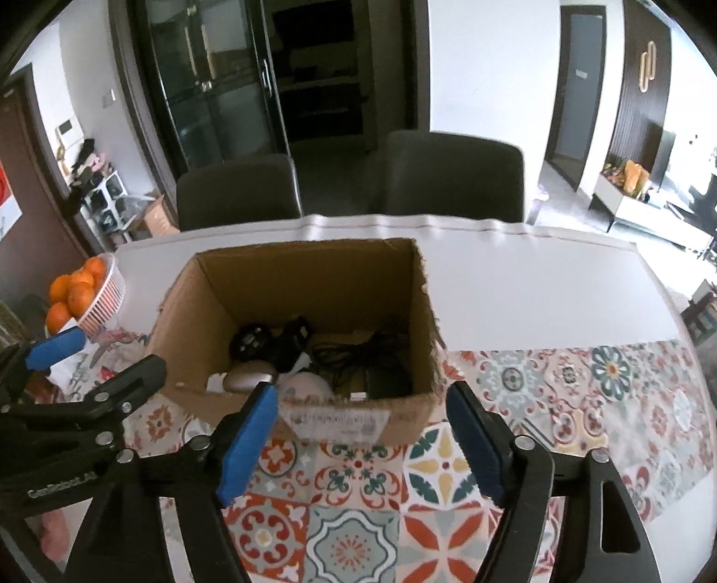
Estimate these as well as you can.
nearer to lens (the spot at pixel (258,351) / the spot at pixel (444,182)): The spot at pixel (258,351)
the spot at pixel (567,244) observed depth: 18 inches
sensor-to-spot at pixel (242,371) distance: 11 inches
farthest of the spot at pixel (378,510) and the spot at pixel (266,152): The spot at pixel (266,152)
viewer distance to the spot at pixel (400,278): 11 inches
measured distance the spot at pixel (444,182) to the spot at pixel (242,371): 24 inches
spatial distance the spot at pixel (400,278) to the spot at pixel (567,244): 17 inches
